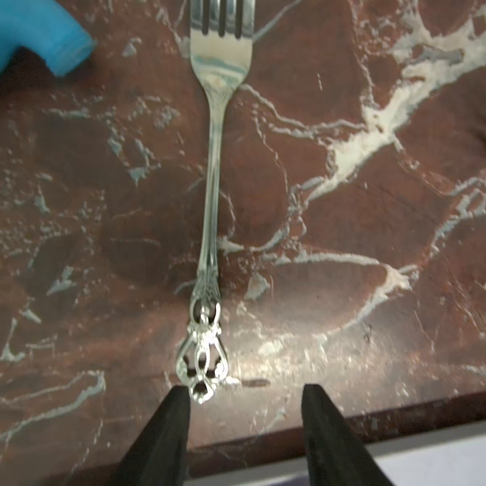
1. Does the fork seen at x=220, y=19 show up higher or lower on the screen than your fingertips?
Higher
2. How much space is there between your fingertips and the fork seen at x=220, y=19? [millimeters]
Approx. 143 millimetres
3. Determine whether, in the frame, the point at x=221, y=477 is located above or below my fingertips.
Below
